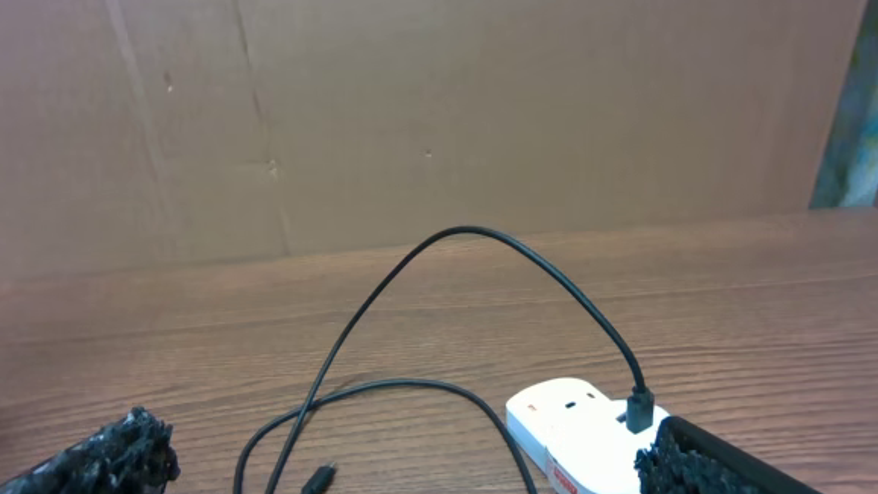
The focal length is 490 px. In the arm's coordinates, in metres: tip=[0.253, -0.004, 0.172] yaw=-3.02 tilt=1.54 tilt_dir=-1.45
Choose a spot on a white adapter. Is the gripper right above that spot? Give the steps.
White adapter: pixel (556, 438)
Going straight down, the gripper lands: below the picture
Error right in the picture ≈ 0.063 m
Error up in the picture ≈ 0.127 m
Picture right, in the arm's axes = (cos(yaw), sin(yaw)) = (cos(-3.02), sin(-3.02)) = (-0.993, -0.121)
Picture up, in the arm's axes = (-sin(yaw), cos(yaw)) = (0.121, -0.993)
Move = error right * picture right + error up * picture up = 0.063 * (-0.993, -0.121) + 0.127 * (0.121, -0.993) = (-0.047, -0.134) m
Goal = tip + move = (0.253, -0.004) + (-0.047, -0.134) = (0.206, -0.138) m
Distance to move = sqrt((-0.047)^2 + (-0.134)^2) = 0.142 m
Lined up (within 0.02 m)? 0.142 >= 0.02, so no
